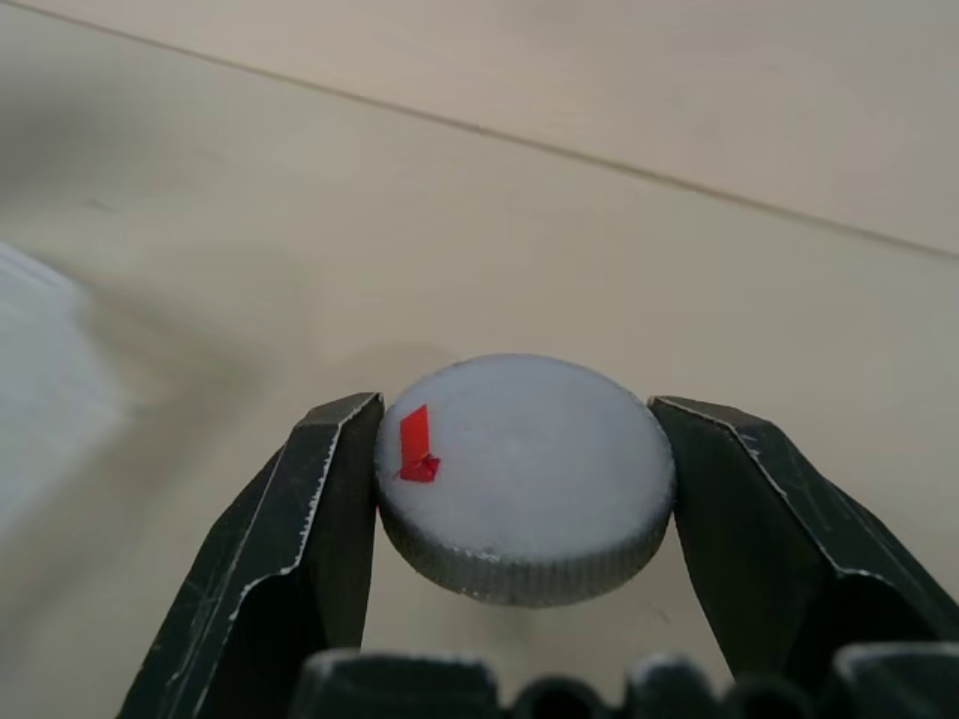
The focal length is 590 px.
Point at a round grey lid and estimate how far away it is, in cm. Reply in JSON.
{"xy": [525, 474], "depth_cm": 8.3}
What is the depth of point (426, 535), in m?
0.077
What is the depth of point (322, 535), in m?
0.064
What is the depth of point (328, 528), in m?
0.066
